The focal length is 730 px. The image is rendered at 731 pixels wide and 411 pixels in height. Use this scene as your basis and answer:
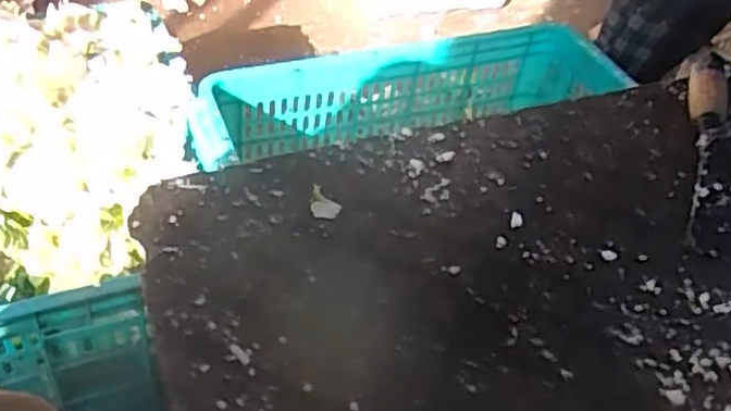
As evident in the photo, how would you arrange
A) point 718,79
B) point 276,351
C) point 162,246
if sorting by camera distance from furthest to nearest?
point 718,79, point 162,246, point 276,351

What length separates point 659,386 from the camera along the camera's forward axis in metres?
0.55

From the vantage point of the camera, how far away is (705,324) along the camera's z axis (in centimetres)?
59.0

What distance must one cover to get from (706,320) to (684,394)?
73mm

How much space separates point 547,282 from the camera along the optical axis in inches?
24.11

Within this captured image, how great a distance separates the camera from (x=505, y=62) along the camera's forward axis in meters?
1.09

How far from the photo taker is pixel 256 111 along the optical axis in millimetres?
968

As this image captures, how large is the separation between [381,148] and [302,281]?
0.591 ft

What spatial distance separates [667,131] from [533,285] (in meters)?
0.26

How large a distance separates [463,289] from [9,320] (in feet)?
1.31

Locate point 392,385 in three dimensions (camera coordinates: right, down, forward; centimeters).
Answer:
(1.5, 12.6, 52.2)

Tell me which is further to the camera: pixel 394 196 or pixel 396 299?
pixel 394 196

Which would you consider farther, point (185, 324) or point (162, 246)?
point (162, 246)

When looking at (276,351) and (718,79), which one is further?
(718,79)

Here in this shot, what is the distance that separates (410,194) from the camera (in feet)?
2.19

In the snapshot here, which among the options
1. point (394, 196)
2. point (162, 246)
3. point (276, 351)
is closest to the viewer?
point (276, 351)

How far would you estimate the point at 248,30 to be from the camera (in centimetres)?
153.7

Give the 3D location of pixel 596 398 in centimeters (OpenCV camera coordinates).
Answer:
(15.3, 13.4, 54.0)

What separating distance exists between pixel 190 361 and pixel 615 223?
0.38 meters

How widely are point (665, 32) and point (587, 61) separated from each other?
0.10 m

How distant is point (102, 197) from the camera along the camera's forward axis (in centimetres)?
79.3

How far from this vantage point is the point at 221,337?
53.4cm

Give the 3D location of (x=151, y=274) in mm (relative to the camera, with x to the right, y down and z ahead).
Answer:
(-174, 56, 568)
